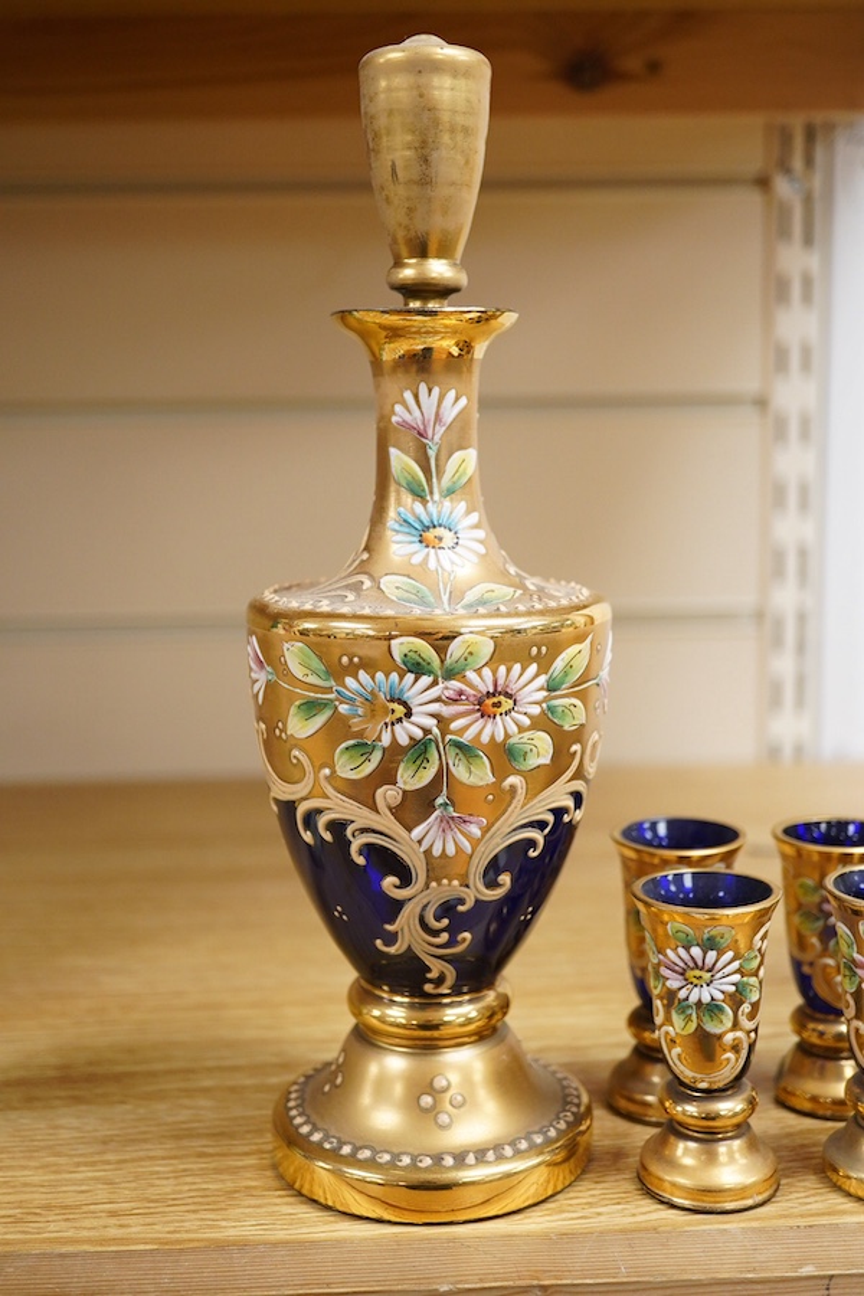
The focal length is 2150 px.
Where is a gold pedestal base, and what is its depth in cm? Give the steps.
Pixel: (431, 1119)
Opposite edges: (275, 1119), (589, 1119)
Apparent size = 589 - 275 = 314 px
Physical size: about 9.5 cm
Depth = focal length * physical size / apparent size = 2150 * 9.5 / 314 = 65.0 cm
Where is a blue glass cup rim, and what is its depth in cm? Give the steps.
Pixel: (706, 892)
Opposite edges: (631, 887), (779, 894)
Apparent size = sqrt((779 - 631)^2 + (894 - 887)^2) = 148 px
Physical size: about 4.5 cm
Depth = focal length * physical size / apparent size = 2150 * 4.5 / 148 = 65.4 cm
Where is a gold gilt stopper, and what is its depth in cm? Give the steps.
Pixel: (426, 157)
Opposite edges: (424, 36), (426, 307)
Apparent size = sqrt((426 - 424)^2 + (307 - 36)^2) = 271 px
Physical size: about 7.9 cm
Depth = focal length * physical size / apparent size = 2150 * 7.9 / 271 = 62.7 cm
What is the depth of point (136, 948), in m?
0.85
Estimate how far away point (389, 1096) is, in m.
0.65
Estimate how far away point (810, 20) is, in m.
0.91
